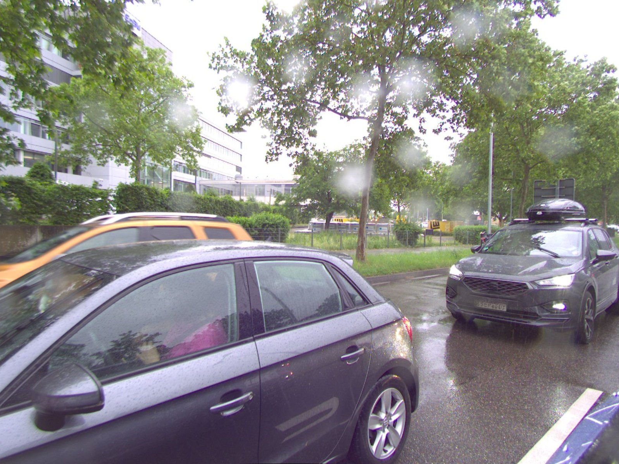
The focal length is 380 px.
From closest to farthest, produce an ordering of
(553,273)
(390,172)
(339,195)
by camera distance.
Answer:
1. (553,273)
2. (390,172)
3. (339,195)

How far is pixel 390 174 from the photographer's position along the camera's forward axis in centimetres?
1608

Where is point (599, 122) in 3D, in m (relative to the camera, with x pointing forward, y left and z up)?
(19.90, -14.47, 5.29)

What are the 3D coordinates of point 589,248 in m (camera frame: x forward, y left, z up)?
(5.99, -4.18, -0.23)

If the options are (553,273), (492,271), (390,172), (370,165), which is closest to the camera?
(553,273)

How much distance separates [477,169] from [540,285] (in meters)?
23.7

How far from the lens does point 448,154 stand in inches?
969

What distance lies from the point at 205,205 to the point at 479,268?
67.0ft

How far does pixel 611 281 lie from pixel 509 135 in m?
19.5

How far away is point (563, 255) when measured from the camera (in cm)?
581

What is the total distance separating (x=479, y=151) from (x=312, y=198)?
17.3 m

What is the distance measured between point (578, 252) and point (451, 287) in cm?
205

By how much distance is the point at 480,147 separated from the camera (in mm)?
23715

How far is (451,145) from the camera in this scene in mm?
24754

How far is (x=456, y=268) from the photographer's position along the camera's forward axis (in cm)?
619

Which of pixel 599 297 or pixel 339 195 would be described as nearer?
pixel 599 297

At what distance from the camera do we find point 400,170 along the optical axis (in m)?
15.6

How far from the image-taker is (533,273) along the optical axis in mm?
5280

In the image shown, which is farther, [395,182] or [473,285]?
[395,182]

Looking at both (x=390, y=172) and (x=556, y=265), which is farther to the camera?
(x=390, y=172)

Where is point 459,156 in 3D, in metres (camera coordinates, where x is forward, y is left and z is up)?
(25.54, -9.74, 4.74)

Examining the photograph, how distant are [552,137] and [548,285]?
24.9 meters

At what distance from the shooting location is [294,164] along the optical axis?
15.0 metres
